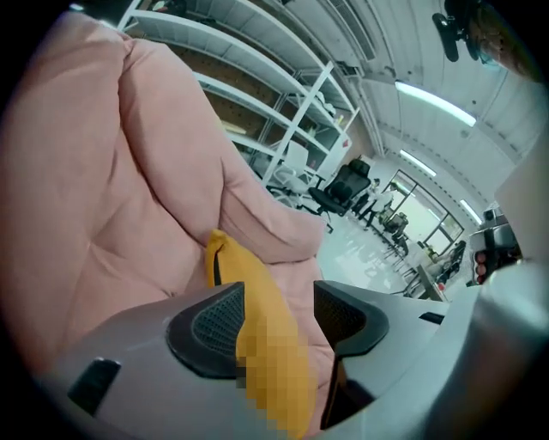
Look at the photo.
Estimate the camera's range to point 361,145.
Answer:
Approx. 3.49 m
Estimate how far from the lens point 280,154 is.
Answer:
Approx. 1.59 m
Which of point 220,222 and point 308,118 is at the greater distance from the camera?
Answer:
Point 308,118
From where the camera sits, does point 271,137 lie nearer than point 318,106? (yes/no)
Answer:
No
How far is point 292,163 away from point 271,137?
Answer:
Approx. 0.66 m
